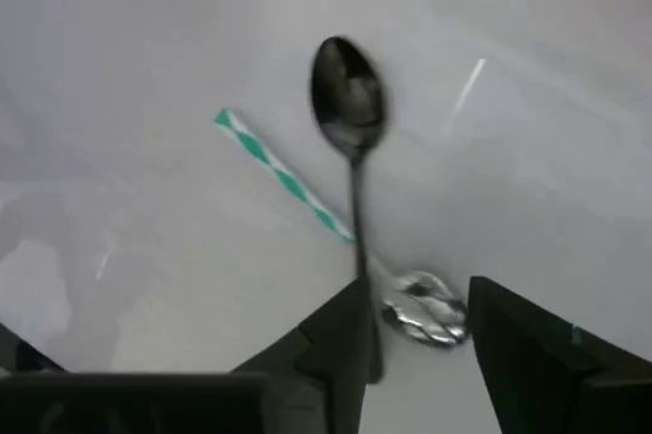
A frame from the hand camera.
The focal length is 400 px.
**What's the horizontal offset of the teal-and-white striped handle at (282, 173) from the tool tip in this view? Report lengths in cm. Leave out the unit. Use signs: + is left. It may not be in the frame, in which case answer "None".**
+6.4

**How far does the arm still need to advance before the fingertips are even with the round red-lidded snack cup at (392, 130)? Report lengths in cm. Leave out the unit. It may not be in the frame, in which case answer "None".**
None

**At which pixel can you see a dark spoon, and how far away, in cm? It may not be in the frame, in which case answer "None".**
(345, 79), 18.8 centimeters

